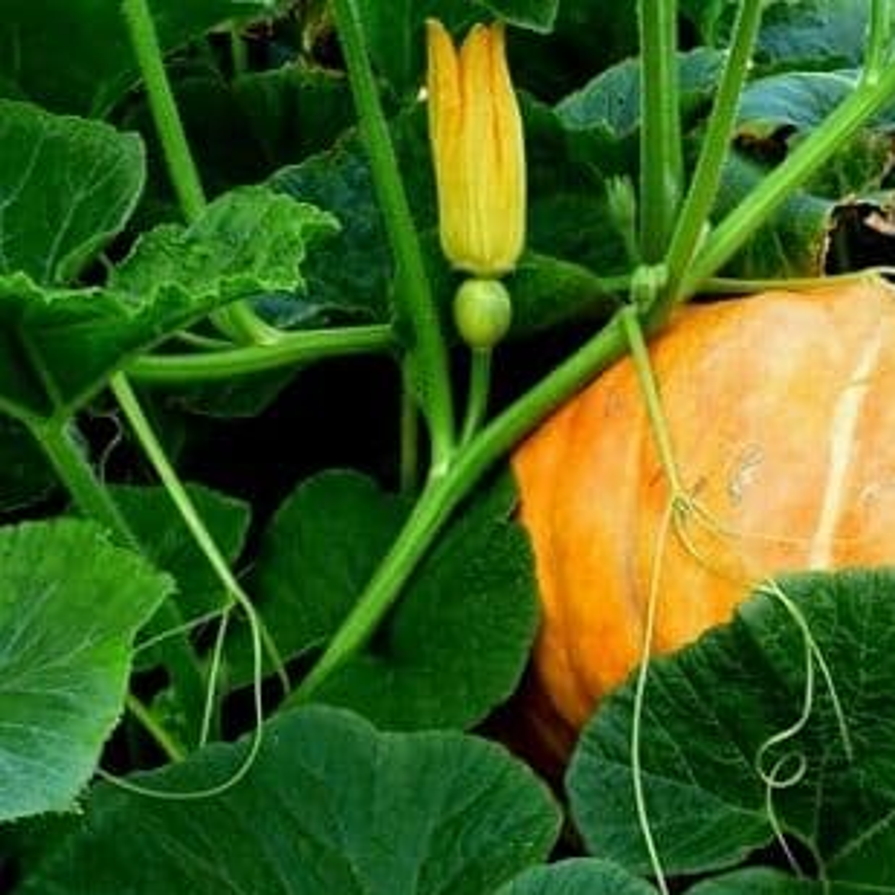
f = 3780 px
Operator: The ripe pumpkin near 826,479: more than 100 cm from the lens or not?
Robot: Yes.
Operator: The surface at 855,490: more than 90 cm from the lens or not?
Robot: Yes.
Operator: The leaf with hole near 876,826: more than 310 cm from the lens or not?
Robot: No.
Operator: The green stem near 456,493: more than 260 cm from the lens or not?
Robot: No.
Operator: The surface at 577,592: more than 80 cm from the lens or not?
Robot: Yes.
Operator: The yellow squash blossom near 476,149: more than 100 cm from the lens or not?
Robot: Yes.
